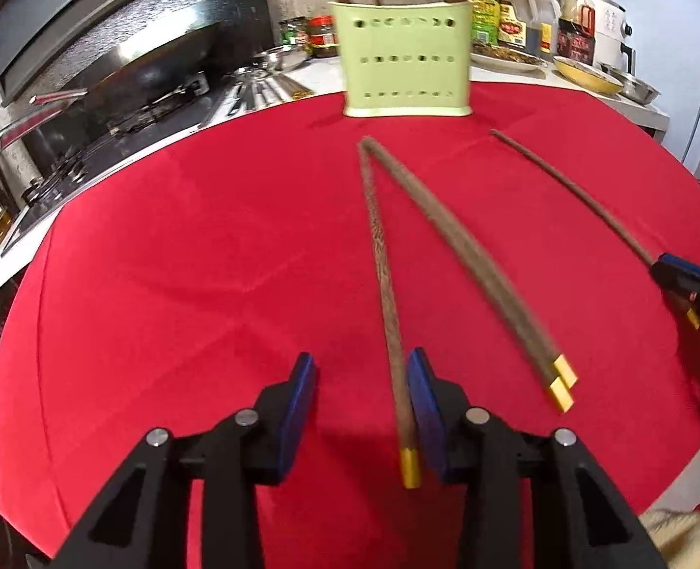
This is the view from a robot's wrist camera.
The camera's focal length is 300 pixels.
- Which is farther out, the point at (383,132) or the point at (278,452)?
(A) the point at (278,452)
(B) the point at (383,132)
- B
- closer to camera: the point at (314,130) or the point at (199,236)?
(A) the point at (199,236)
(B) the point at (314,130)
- A
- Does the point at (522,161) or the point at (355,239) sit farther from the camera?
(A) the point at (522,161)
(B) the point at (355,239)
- A
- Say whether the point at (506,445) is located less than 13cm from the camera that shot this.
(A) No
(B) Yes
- B
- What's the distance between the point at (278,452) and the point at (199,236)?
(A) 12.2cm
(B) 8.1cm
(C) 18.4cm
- C
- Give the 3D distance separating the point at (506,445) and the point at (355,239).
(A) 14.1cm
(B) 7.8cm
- A
